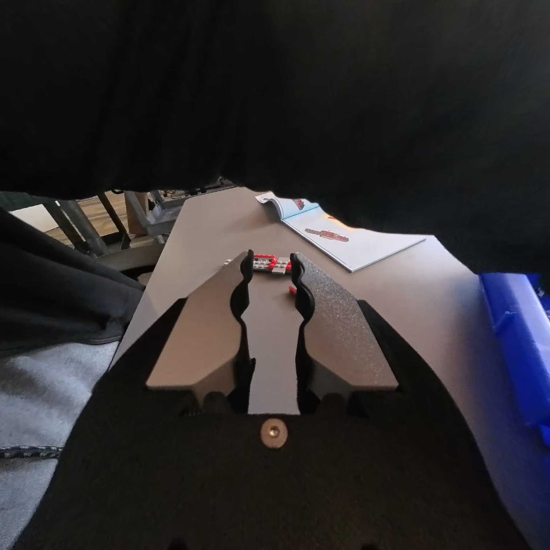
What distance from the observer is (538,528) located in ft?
0.362

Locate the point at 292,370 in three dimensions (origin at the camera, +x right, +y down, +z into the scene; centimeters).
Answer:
(1.4, 8.1, 19.5)

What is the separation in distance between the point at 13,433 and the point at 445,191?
0.262 meters

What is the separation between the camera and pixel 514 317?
0.147 meters

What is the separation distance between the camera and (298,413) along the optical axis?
0.168m

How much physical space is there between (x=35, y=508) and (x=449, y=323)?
332mm

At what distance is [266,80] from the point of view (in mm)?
67

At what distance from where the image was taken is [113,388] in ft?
0.203

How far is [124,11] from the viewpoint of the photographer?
0.053 metres

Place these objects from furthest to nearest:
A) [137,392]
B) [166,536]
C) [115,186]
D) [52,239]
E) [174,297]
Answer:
[174,297] → [52,239] → [115,186] → [137,392] → [166,536]

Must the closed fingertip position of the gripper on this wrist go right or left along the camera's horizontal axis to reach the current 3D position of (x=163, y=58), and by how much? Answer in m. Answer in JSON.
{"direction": "left", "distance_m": 0.027}

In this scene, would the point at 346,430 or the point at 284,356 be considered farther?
the point at 284,356

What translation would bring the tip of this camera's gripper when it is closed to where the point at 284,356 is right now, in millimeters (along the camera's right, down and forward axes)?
(10, 88, 54)

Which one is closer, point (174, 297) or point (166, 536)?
point (166, 536)

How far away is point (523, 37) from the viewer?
0.136 ft

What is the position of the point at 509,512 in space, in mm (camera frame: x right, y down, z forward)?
(118, 119, 116)

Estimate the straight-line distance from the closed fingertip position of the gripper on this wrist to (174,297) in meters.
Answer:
0.200

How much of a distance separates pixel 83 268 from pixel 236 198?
394mm

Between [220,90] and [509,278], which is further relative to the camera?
[509,278]

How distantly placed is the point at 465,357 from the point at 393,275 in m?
0.108

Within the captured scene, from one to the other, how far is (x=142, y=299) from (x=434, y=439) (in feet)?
1.095

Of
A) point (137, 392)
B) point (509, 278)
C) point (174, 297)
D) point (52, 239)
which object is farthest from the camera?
point (174, 297)

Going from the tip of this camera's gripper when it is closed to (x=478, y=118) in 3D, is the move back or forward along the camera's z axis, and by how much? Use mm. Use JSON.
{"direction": "back", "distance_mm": 103}

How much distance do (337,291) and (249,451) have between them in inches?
2.71

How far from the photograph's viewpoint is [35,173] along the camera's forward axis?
91 millimetres

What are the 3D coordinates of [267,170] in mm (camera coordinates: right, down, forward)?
(-3, -44, 97)

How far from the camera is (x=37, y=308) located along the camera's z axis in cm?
19.3
